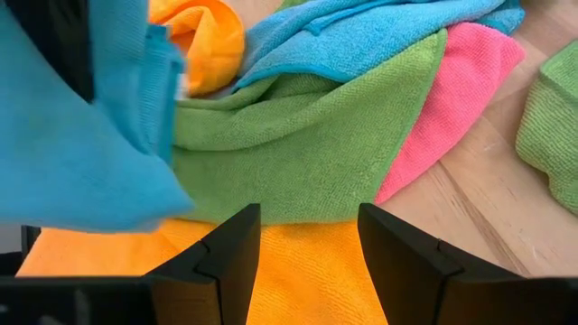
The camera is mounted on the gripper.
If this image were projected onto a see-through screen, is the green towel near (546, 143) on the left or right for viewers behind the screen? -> left
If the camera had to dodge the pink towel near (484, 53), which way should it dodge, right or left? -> left
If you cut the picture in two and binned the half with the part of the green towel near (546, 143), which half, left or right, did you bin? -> right
